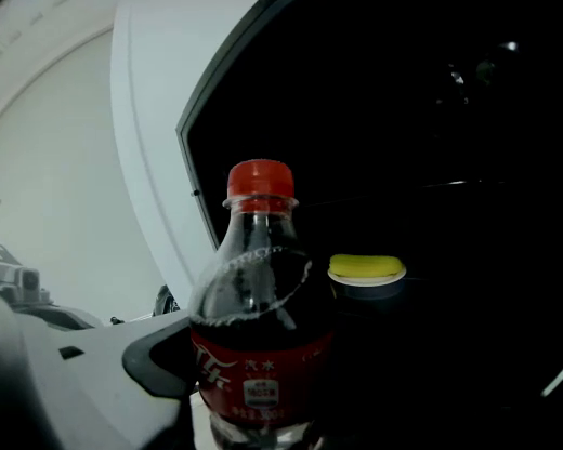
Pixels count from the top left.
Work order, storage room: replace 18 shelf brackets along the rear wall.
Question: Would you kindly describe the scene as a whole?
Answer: A plastic bottle of dark soft drink with a red cap and a red label stands prominently in the foreground. Behind it, a yellow object rests on a bowl with a pale rim. Pale surfaces occupy the left side, while the right side is almost entirely black.

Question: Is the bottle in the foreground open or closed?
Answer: Closed, with its cap on

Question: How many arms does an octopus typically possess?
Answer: Eight arms

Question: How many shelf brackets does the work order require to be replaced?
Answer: The work order requires 18 shelf brackets to be replaced.

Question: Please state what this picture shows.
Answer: The picture shows a red-capped bottle of dark soft drink in the foreground, with a yellow object resting on a pale-rimmed bowl against a very dark background.

Question: What's the depth to the point near <366, 272>? Roughly is fine. Tell me briefly.
Answer: About 32 cm.

